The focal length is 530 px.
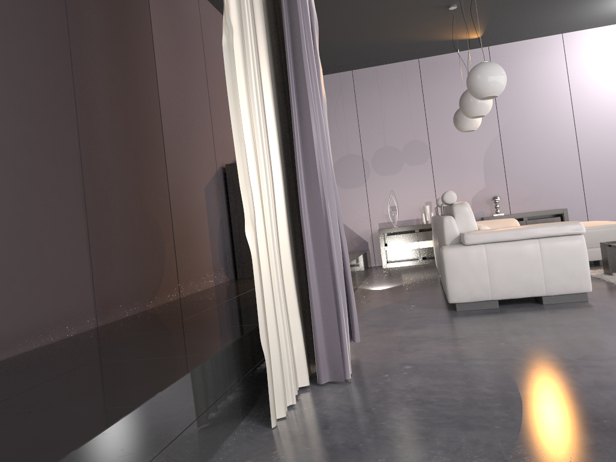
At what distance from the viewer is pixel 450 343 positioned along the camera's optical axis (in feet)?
9.29

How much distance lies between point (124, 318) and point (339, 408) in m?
1.59

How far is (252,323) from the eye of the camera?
7.88ft

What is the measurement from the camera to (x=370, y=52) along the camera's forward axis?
24.2 ft

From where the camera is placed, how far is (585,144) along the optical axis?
7425mm

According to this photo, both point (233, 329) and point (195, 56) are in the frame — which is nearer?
point (233, 329)

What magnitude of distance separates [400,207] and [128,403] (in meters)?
6.83

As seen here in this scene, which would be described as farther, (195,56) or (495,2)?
(495,2)

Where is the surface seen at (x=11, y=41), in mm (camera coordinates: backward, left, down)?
(-2487, 1383, -760)

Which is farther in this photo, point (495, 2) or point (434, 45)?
point (434, 45)

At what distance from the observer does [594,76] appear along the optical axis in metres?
7.42

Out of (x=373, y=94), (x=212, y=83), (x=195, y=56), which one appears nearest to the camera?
(x=195, y=56)

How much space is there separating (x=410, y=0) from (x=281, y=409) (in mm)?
4927

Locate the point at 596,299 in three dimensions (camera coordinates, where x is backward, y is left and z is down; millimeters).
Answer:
(-3550, -1922, 634)

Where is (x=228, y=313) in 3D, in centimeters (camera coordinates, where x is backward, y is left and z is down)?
(-281, 42, 57)

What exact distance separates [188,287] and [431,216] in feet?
14.7

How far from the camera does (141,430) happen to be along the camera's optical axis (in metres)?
1.35

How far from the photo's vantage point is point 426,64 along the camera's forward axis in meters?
7.90

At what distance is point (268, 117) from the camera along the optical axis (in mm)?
2370

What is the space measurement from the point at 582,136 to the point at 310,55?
6.21 meters

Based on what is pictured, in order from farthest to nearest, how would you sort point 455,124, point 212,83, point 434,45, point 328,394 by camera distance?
point 434,45
point 455,124
point 212,83
point 328,394

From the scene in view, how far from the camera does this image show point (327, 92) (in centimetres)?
820

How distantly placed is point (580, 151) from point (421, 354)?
5947 millimetres
